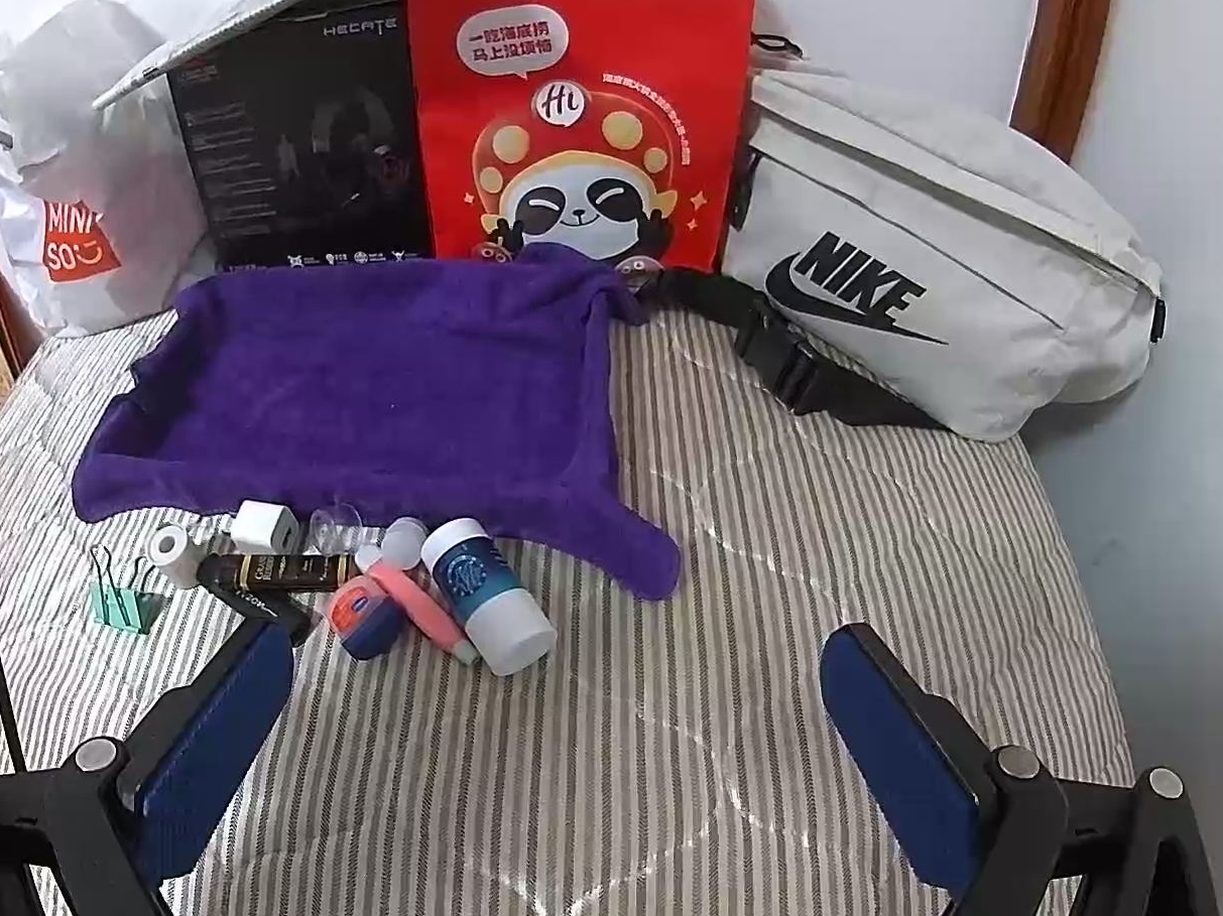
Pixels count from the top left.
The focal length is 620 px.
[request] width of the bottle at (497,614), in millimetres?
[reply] 34
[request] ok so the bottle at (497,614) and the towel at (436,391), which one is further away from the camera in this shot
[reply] towel
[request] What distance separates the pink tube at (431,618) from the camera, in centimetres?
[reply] 30
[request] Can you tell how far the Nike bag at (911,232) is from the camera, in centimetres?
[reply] 34
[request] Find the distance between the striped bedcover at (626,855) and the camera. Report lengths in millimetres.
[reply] 228
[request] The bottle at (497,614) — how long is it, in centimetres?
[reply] 8
